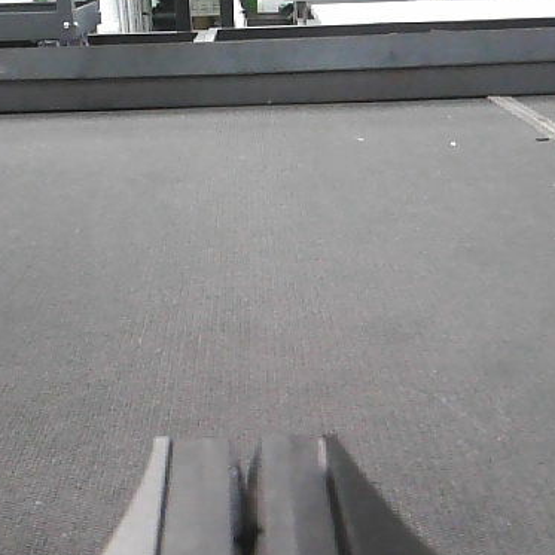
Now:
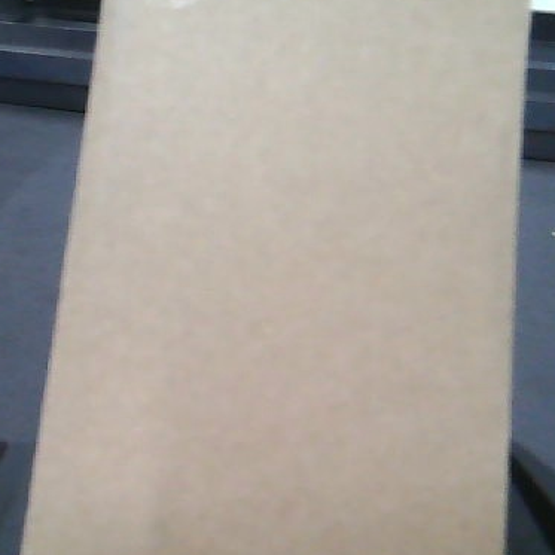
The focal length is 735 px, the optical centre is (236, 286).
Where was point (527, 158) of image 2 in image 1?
[408, 98]
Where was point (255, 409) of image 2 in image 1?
out of view
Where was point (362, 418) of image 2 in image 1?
out of view
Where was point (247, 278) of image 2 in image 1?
out of view
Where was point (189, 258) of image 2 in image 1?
out of view
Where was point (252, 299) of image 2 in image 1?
out of view
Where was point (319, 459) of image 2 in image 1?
out of view
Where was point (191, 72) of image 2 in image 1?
out of view
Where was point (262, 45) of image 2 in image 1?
out of view
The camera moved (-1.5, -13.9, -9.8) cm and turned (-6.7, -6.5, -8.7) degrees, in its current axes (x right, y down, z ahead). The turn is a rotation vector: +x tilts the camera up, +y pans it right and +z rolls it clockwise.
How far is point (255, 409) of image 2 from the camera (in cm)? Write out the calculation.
Same point in image 1: out of view, so can't triangulate
Estimated depth: about 8.1 cm
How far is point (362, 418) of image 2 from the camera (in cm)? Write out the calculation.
Same point in image 1: out of view, so can't triangulate
Estimated depth: about 8.1 cm
